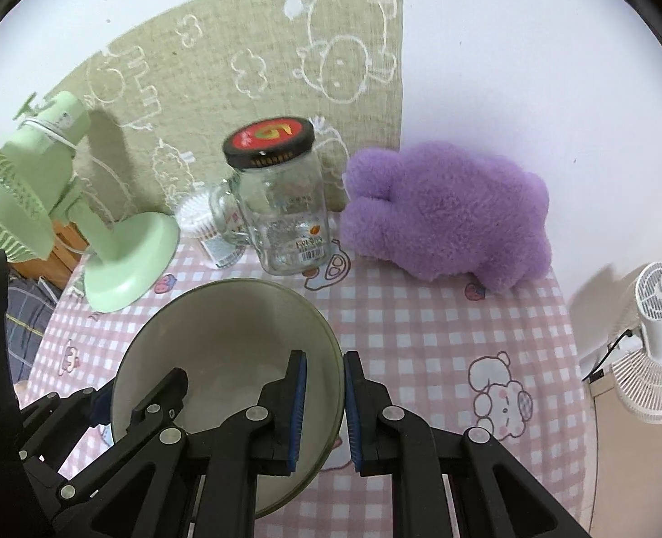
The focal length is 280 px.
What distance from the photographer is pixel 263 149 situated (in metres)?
0.18

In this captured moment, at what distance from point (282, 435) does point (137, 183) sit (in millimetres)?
420

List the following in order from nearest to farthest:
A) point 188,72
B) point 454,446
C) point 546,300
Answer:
point 454,446, point 188,72, point 546,300

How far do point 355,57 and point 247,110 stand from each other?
123 mm

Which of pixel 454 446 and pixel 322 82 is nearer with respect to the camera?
pixel 454 446

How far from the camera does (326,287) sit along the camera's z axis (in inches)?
10.64

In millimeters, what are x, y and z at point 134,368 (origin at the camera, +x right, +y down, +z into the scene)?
(-110, 54, 121)

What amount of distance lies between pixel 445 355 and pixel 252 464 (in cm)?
20.0

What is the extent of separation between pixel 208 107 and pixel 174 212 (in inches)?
7.40

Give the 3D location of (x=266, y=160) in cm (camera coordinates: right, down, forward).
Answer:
(-4.3, -7.5, 17.9)

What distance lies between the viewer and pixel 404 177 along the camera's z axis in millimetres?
241

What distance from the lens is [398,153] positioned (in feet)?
0.84

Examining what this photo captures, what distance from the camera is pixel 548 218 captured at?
0.30 metres

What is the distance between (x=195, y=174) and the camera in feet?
1.05

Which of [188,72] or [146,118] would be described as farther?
[146,118]

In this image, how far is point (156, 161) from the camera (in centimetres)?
30.2

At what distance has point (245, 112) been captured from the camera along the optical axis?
0.25 metres
